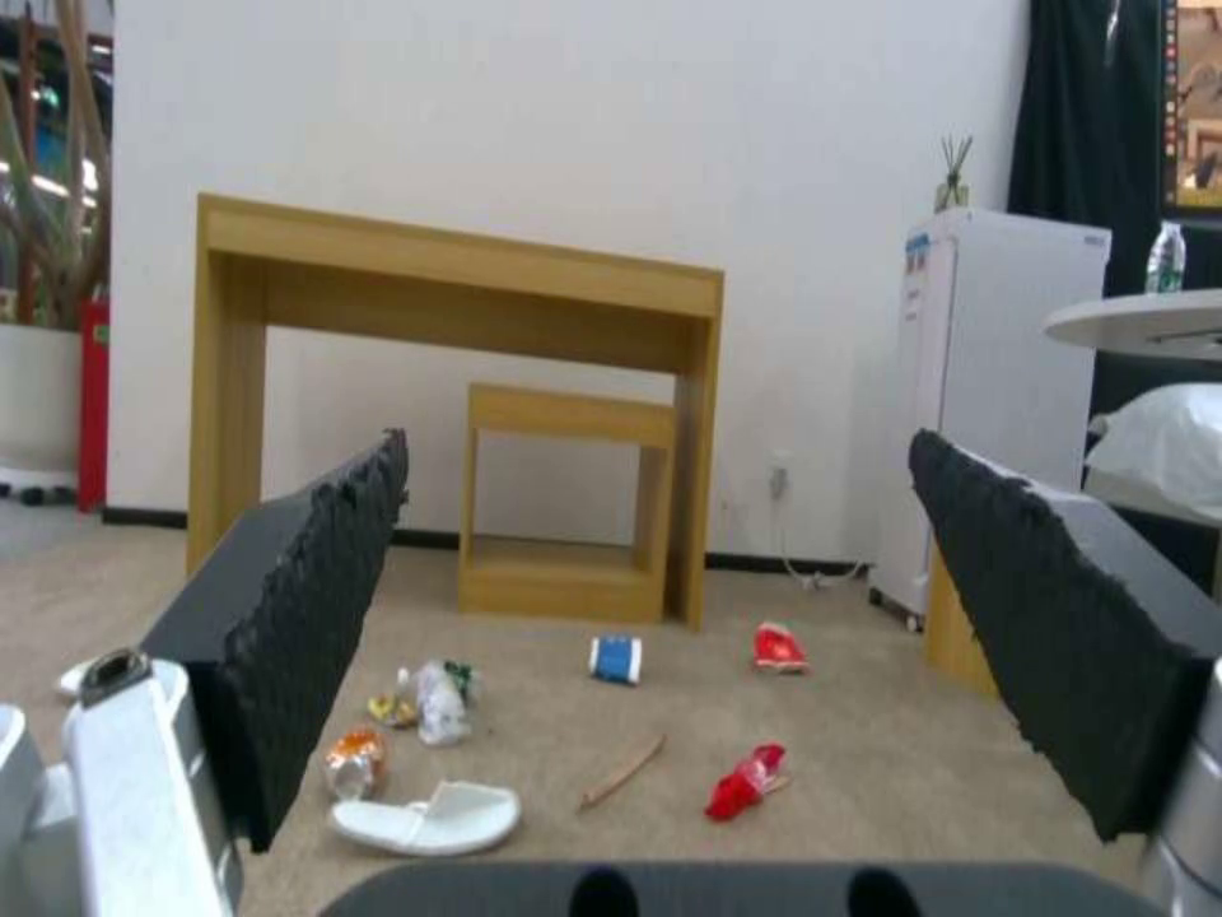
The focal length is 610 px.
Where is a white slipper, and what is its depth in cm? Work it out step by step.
Pixel: (469, 817)
Opposite edges: (330, 819), (518, 819)
Size in the image = 518 - 330 = 188 px
True size ≈ 25.5 cm
Depth = focal length · true size / size in the image = 610 · 25.5 / 188 = 82.7 cm
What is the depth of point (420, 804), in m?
0.884
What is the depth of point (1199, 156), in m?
1.012
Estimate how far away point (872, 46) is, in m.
2.330
